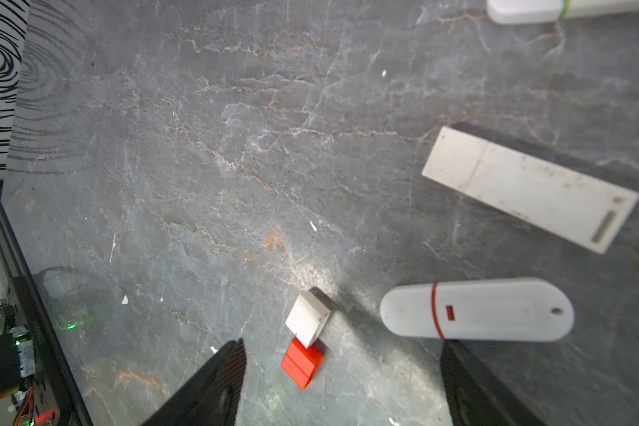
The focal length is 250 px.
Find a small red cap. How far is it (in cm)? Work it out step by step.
Location: (301, 360)
Edges: (284, 355), (316, 371)
Span in the image = √((316 − 284)² + (371 − 355)²) = 36 px
Real span ≈ 1.8 cm
Distance = focal length × real span / span in the image = 250 × 1.8 / 36 = 12.5 cm
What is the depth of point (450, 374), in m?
0.089
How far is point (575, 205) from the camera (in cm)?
7.4
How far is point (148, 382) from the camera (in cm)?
19.6
